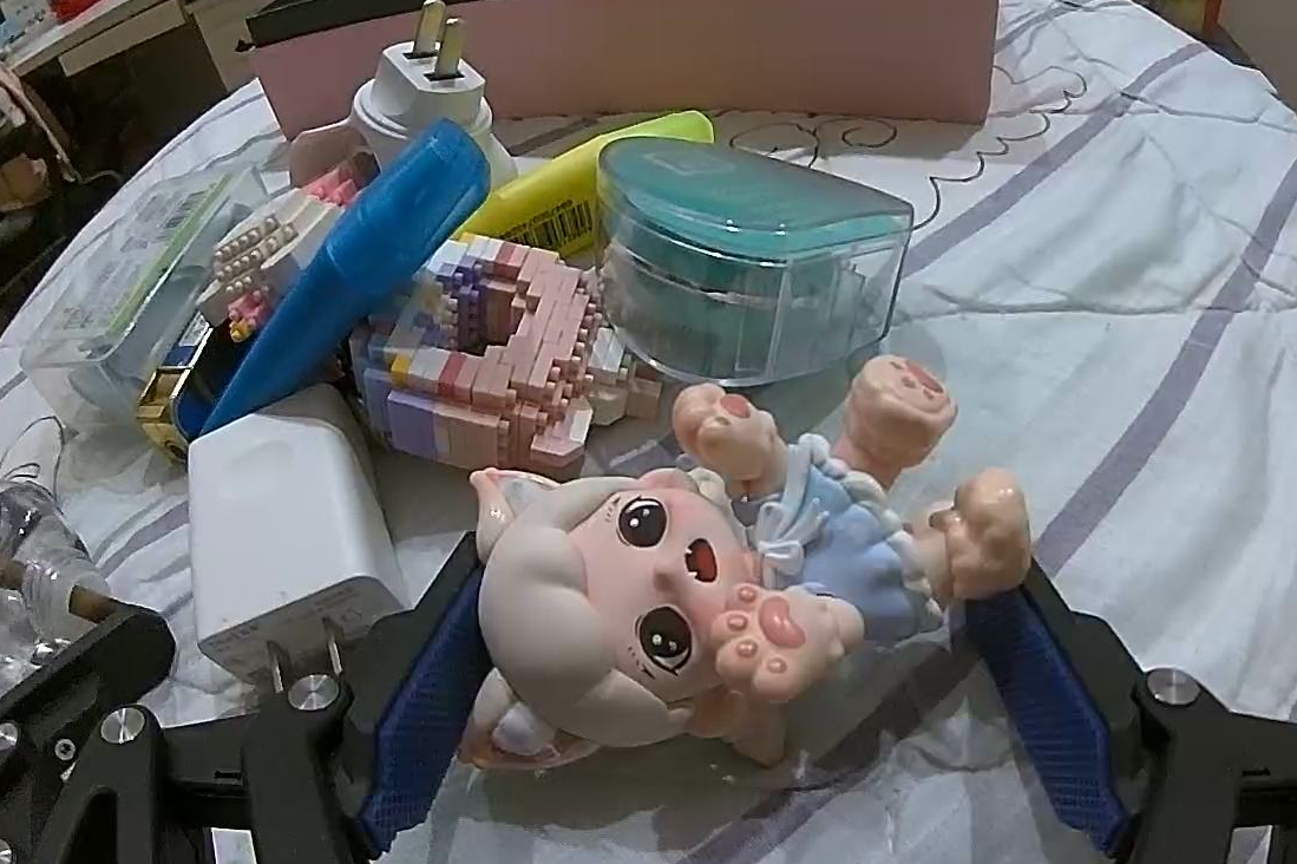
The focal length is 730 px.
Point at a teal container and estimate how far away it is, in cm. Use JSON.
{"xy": [740, 269], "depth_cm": 12.5}
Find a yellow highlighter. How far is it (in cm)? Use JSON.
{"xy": [550, 205], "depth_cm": 17.3}
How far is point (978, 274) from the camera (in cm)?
16.0
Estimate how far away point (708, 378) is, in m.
0.14
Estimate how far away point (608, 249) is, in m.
0.15
